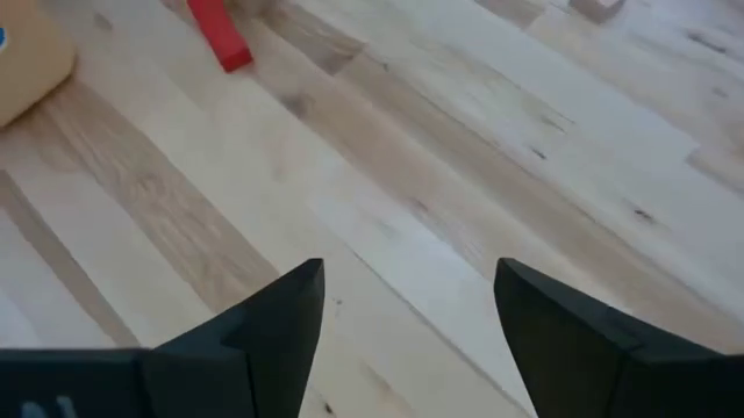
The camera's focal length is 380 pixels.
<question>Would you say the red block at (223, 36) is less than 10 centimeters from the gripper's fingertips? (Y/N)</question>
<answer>N</answer>
